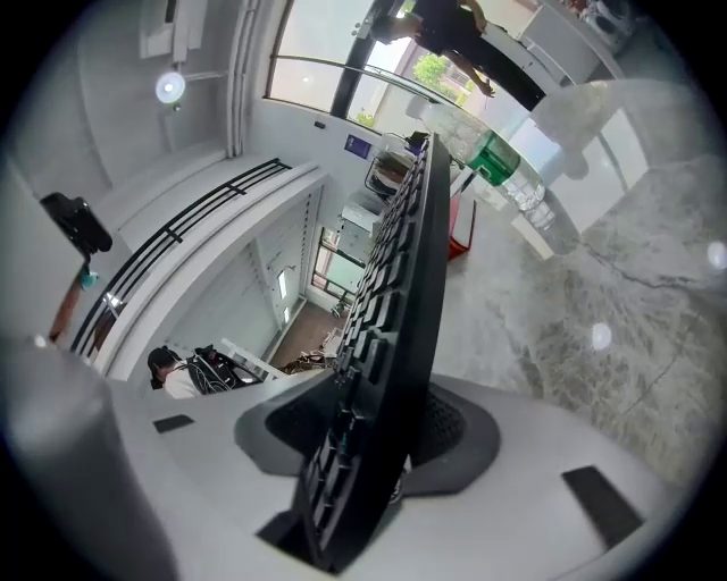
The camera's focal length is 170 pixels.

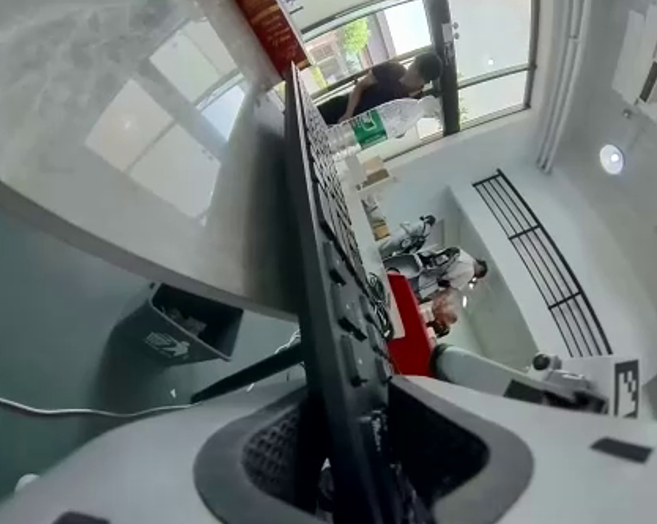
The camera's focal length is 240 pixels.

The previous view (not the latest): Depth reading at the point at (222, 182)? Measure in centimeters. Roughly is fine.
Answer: 196
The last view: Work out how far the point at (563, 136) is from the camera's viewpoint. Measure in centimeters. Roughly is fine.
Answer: 323
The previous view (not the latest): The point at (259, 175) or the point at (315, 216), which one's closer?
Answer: point at (259, 175)
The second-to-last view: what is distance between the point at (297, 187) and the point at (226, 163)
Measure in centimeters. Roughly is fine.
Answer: 169
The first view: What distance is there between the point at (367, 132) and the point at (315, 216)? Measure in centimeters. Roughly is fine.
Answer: 198
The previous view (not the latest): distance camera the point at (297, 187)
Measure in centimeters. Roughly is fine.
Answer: 219
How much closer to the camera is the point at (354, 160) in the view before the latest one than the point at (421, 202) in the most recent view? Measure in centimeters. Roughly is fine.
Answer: 228
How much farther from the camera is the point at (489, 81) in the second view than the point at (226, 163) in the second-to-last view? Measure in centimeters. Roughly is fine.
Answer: 74
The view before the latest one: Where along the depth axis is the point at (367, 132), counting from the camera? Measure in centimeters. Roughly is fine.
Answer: 200
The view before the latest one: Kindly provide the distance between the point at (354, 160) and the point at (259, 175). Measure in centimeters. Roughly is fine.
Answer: 167
